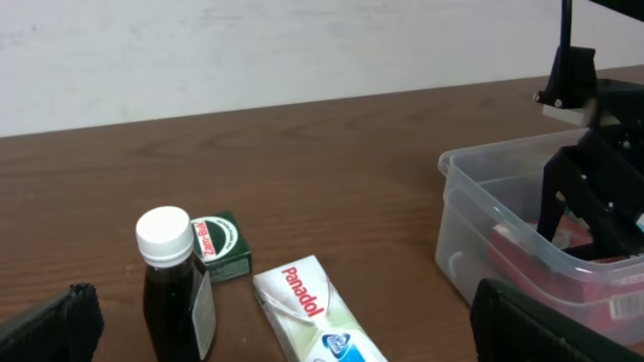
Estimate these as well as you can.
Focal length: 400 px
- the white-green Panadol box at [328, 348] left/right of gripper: right
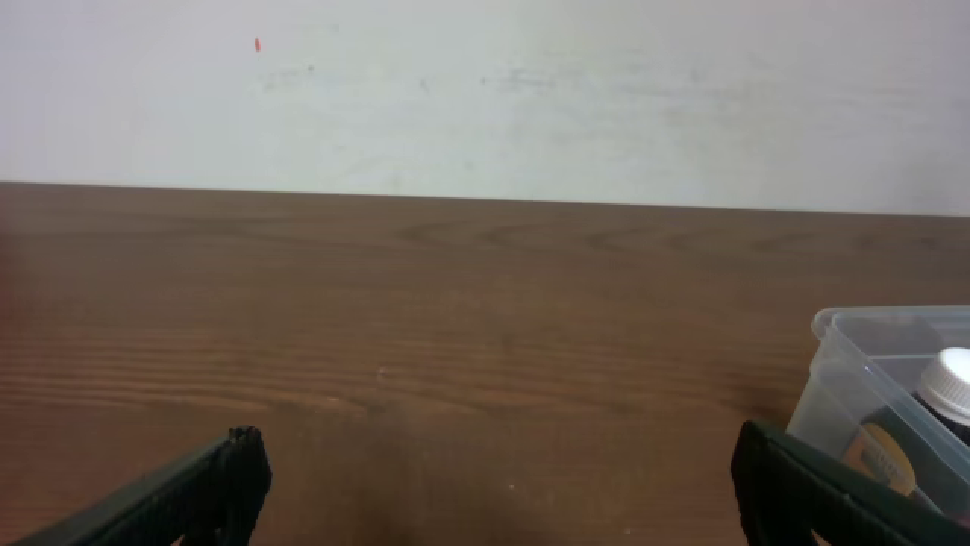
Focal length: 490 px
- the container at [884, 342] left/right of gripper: right
